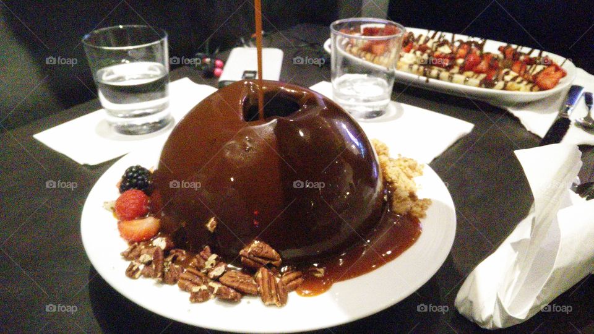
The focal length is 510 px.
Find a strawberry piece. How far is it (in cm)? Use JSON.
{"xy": [139, 229], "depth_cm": 34.3}
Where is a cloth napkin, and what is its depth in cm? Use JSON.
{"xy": [111, 143], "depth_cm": 49.2}
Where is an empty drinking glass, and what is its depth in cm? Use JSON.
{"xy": [130, 76], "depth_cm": 49.7}
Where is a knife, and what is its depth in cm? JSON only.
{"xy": [563, 117], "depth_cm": 50.6}
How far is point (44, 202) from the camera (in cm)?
41.4
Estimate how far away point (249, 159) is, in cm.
32.6
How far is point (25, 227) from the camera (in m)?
0.390
